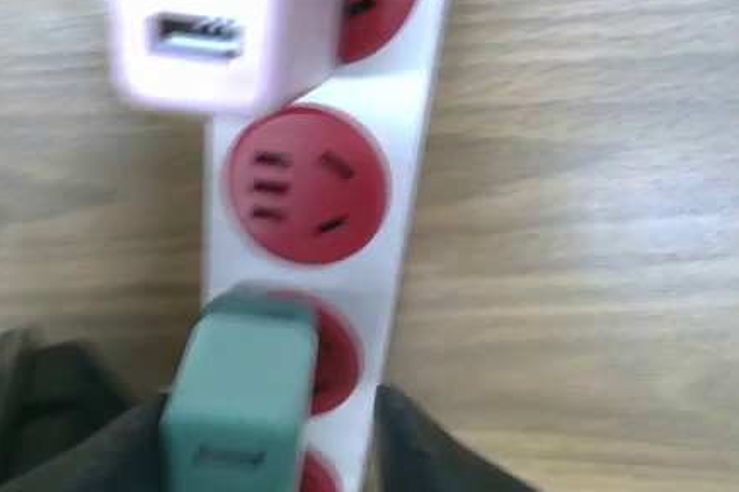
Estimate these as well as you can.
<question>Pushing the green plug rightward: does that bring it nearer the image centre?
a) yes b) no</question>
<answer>a) yes</answer>
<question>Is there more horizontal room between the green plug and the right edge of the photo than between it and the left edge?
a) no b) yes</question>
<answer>b) yes</answer>
